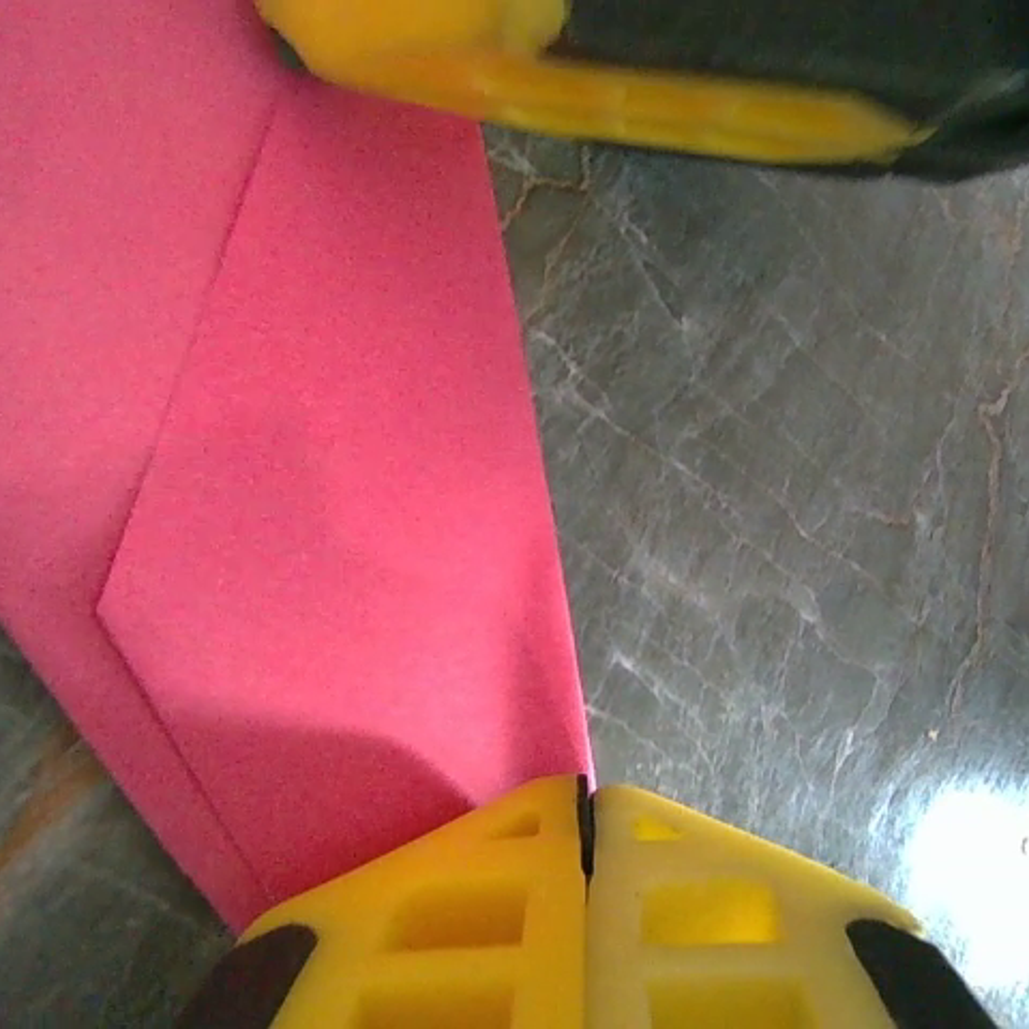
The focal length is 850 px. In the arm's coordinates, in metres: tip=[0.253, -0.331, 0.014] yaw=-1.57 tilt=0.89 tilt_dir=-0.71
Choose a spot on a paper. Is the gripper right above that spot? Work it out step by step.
Paper: pixel (221, 333)
Spot straight below the gripper: (588, 824)
Offset right in the image ≈ -0.043 m
Offset up in the image ≈ 0.048 m
Image right, in the arm's axes = (cos(yaw), sin(yaw)) = (cos(-1.57), sin(-1.57)) = (0.001, -1.000)
Image up, in the arm's axes = (-sin(yaw), cos(yaw)) = (1.000, 0.001)
Move = offset right × image right + offset up × image up = -0.043 × (0.001, -1.000) + 0.048 × (1.000, 0.001) = (0.048, 0.043) m
Goal = tip + move = (0.253, -0.331) + (0.048, 0.043) = (0.301, -0.288) m
Distance to move = √(0.048² + 0.043²) = 0.064 m
Lined up (within 0.02 m)? 0.064 ≥ 0.02, so no
